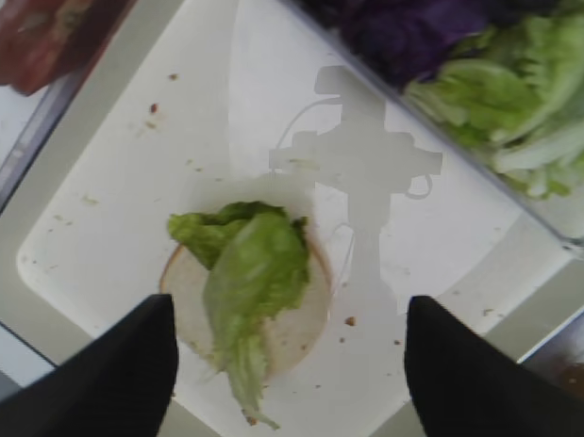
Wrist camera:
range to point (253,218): 21.2 cm
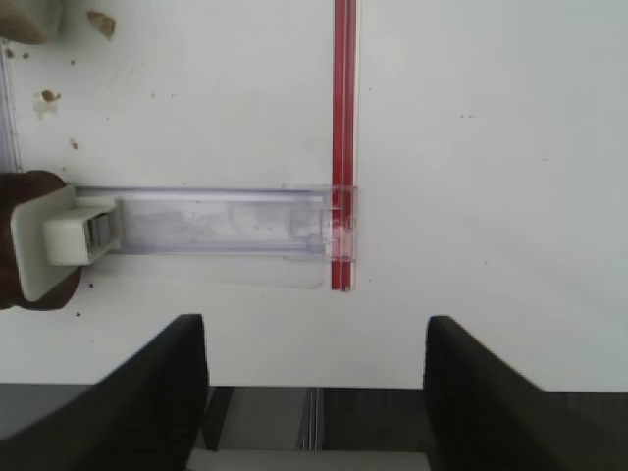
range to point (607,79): 22.4 cm
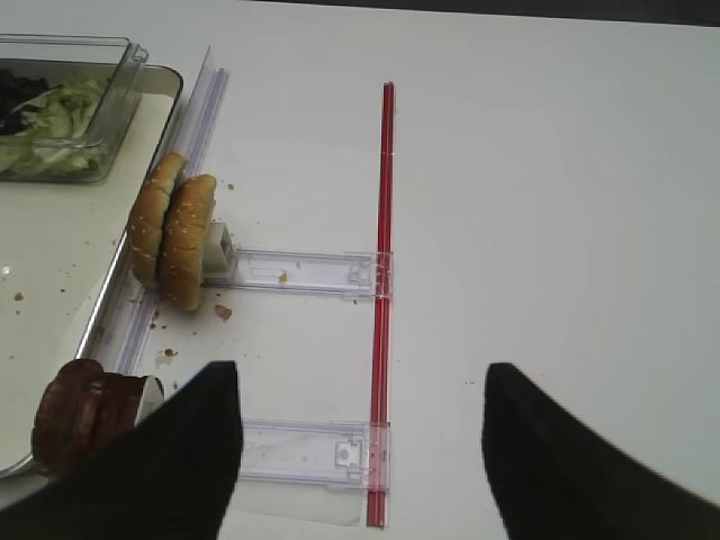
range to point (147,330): 37.3 cm
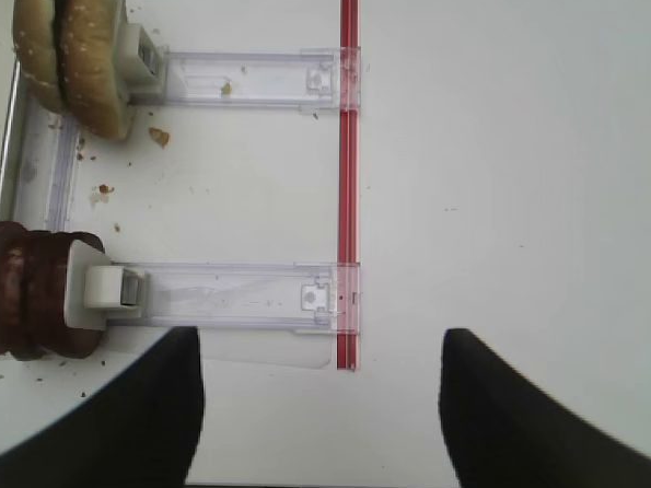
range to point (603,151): 31.1 cm
